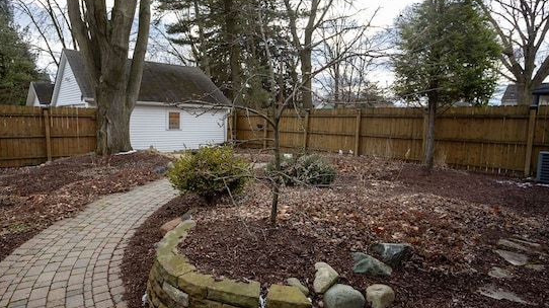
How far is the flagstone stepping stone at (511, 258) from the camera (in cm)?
283.8
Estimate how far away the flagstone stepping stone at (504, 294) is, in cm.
225.4
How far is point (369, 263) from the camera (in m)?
2.32
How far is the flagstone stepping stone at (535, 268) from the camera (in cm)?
267.0
